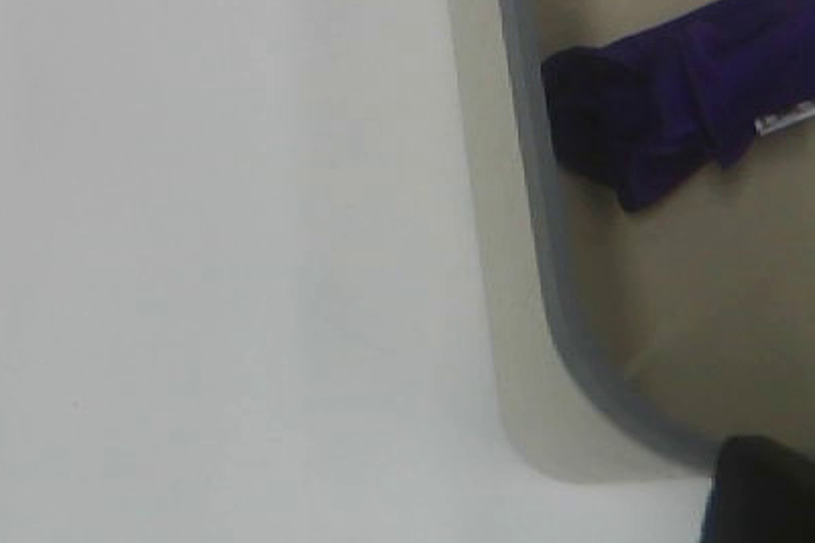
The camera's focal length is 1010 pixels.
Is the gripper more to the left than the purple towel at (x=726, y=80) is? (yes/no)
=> Yes
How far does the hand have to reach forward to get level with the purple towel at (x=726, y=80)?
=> ~30.2 centimeters
